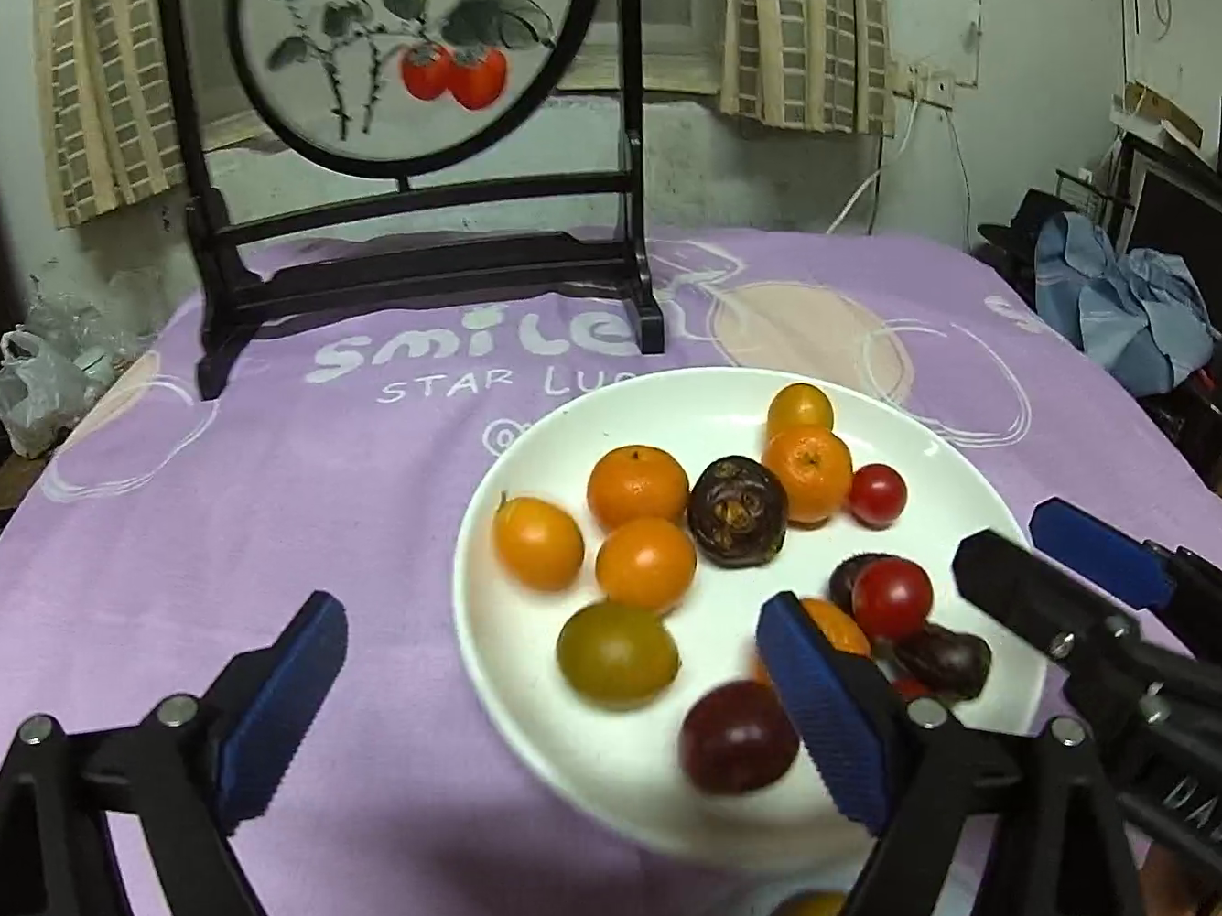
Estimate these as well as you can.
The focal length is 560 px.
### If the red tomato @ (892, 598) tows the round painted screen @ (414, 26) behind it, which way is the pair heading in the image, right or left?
Right.

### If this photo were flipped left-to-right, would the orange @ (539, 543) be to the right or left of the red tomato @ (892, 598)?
Right.

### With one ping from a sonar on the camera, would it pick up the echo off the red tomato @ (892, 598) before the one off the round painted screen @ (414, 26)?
Yes.

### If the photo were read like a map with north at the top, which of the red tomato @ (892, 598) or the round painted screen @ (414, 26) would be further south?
The red tomato.

